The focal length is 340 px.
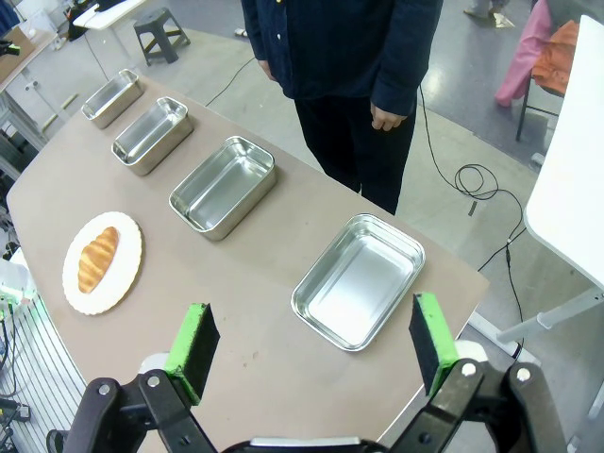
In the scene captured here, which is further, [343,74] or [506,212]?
[506,212]

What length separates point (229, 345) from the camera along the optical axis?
49.5 centimetres

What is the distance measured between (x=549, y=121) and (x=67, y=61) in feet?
15.32

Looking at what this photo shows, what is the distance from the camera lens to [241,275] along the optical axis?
54.6cm

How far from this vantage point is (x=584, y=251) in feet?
1.50

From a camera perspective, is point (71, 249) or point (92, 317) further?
point (71, 249)

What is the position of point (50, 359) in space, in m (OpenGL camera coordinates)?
(-0.665, -0.332, -0.682)

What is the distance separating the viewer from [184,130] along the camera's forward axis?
69.3cm

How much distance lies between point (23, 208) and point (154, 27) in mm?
2067

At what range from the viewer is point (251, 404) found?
1.470 ft

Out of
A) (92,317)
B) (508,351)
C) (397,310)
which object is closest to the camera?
(397,310)

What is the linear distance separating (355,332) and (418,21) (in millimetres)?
510

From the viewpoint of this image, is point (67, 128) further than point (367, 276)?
Yes

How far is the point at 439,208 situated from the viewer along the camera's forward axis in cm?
147.4

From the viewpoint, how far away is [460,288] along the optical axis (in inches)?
18.92

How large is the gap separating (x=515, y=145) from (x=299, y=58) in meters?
1.46

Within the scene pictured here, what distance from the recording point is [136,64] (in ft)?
8.47

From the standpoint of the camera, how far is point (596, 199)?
0.49 meters

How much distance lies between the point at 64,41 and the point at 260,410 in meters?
5.25

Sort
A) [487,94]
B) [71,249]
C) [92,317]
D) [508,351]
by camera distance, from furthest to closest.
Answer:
[487,94], [508,351], [71,249], [92,317]

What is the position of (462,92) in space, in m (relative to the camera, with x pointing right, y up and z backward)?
(0.944, 0.832, -1.742)

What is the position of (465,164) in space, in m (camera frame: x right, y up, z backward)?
(0.808, 0.340, -1.539)

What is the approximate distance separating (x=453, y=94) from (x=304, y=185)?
160.6cm
